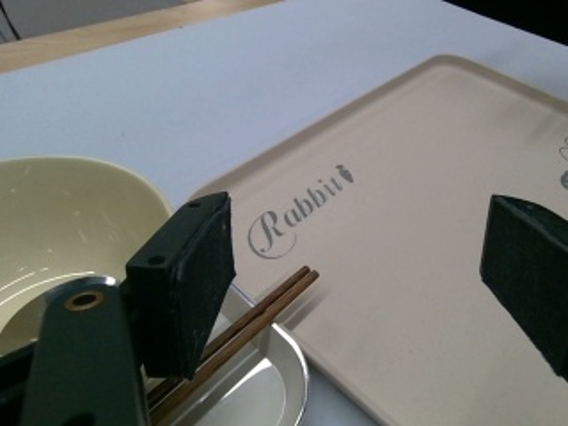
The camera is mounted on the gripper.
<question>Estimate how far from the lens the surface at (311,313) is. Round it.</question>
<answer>Around 20 cm</answer>
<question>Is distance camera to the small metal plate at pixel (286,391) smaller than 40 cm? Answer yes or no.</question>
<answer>Yes</answer>
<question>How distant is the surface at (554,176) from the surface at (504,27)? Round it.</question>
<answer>Around 33 cm</answer>
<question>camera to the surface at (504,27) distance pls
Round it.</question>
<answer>Around 52 cm</answer>
